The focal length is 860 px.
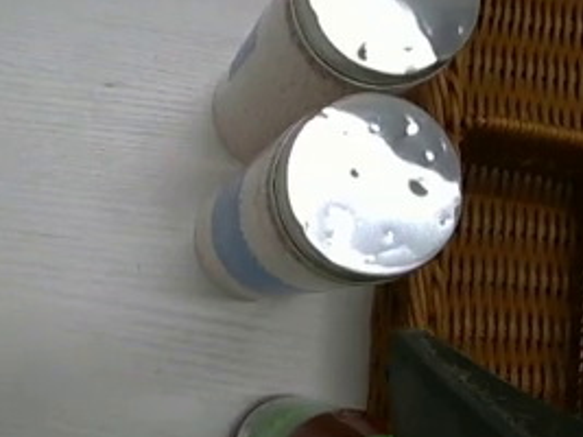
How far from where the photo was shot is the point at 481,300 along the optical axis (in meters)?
0.43

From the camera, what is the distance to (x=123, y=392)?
1.242 feet

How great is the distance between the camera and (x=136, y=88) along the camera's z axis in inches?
15.70

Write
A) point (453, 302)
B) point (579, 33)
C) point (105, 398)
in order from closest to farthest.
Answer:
point (105, 398) → point (453, 302) → point (579, 33)

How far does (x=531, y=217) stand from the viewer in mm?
440

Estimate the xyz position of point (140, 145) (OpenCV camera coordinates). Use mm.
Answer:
(-70, -34, 396)

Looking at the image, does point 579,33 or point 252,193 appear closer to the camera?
point 252,193

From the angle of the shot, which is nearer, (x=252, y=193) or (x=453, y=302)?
(x=252, y=193)

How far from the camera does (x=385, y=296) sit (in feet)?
1.31

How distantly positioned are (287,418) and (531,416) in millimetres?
236

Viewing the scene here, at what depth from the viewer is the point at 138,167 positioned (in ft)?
1.29

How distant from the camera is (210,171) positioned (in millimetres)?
404

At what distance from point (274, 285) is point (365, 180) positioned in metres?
0.08

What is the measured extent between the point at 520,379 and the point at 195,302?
0.16m

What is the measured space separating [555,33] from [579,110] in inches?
1.60

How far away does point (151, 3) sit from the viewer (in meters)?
0.41

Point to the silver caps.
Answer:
(367, 189)

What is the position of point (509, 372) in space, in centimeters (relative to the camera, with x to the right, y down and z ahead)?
(10.3, 7.4, 42.6)
